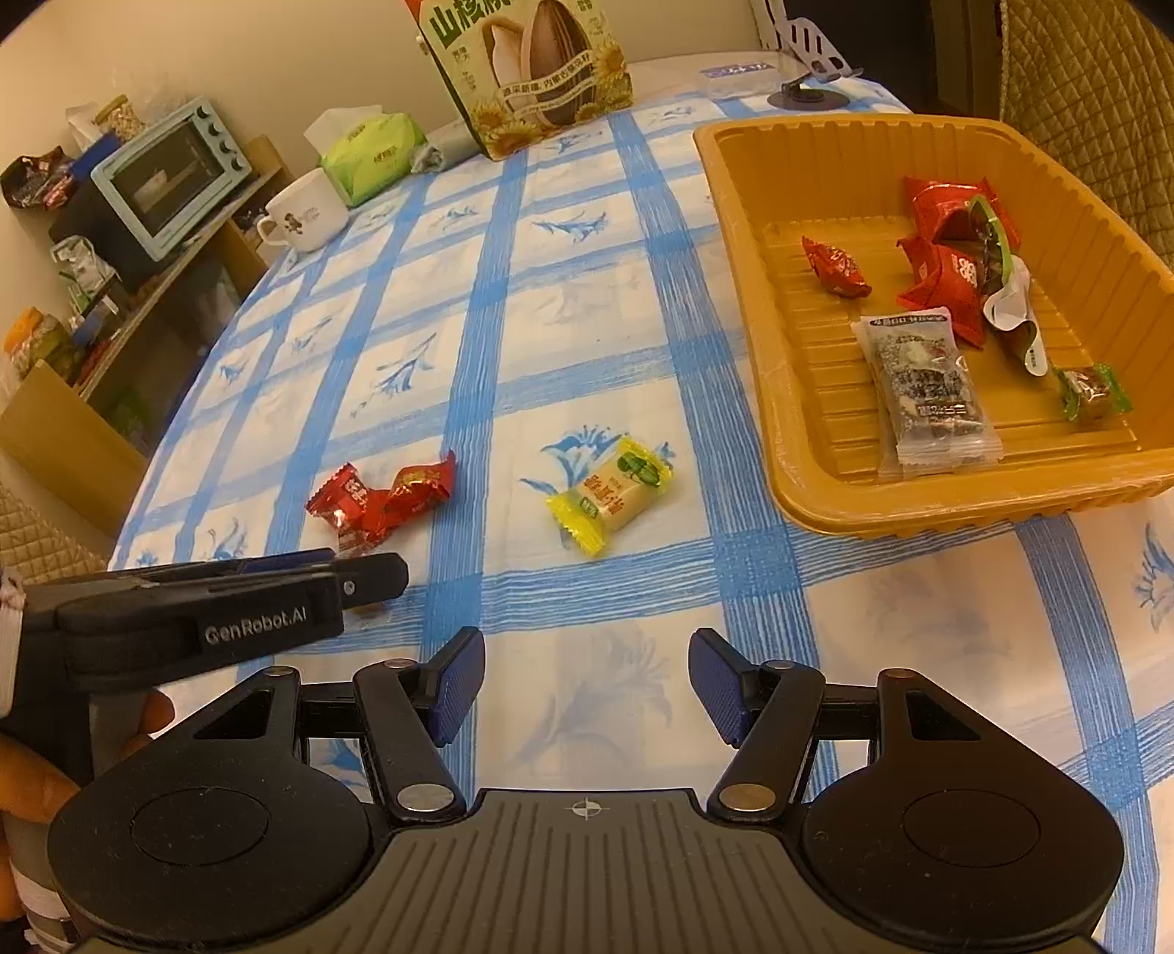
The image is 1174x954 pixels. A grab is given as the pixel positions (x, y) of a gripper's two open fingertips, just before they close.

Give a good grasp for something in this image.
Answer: [[580, 462], [649, 536]]

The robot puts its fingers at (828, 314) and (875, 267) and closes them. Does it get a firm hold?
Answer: Yes

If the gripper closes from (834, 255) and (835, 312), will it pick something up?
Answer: Yes

